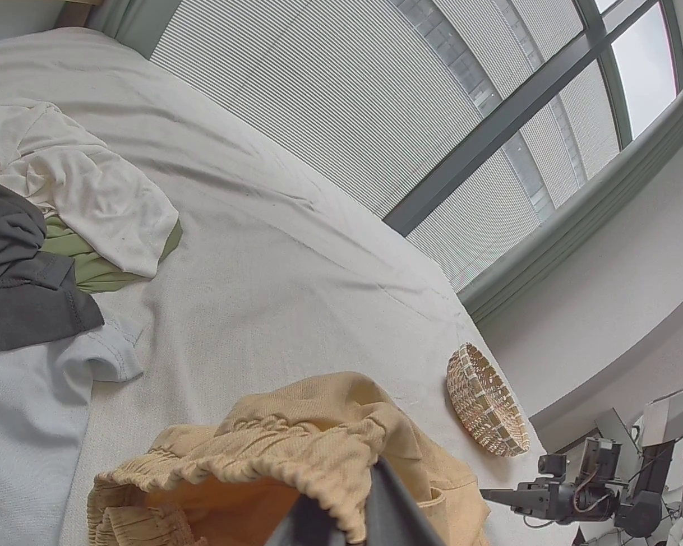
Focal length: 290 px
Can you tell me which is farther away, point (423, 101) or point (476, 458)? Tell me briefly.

Comparing how far point (423, 101) and point (476, 458) are from the camera, the farther is point (423, 101).

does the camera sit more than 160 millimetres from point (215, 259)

Yes

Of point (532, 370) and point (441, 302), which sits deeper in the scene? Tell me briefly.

In this photo, of point (532, 370) and point (441, 302), the more distant one is point (532, 370).

